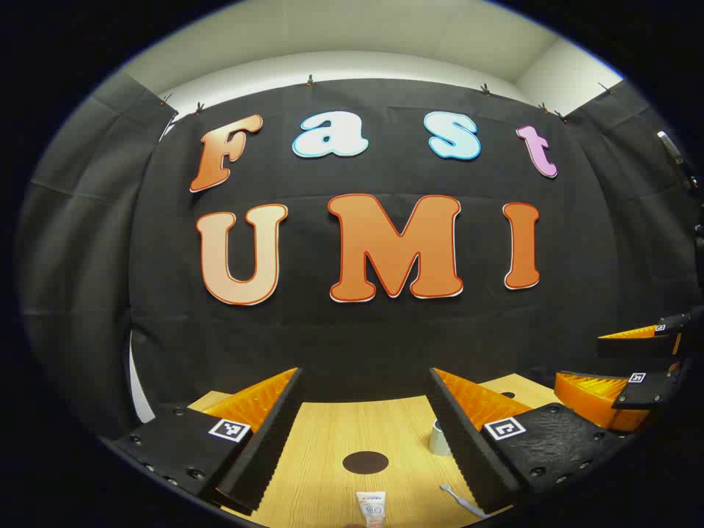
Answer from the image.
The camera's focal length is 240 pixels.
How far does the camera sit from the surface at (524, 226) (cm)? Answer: 60.2
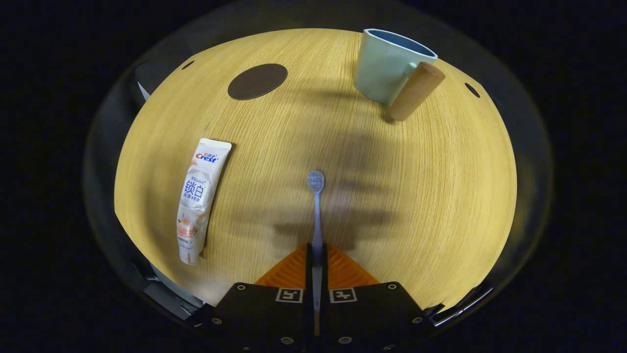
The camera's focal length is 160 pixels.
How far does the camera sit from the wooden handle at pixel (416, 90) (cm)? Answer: 8.3
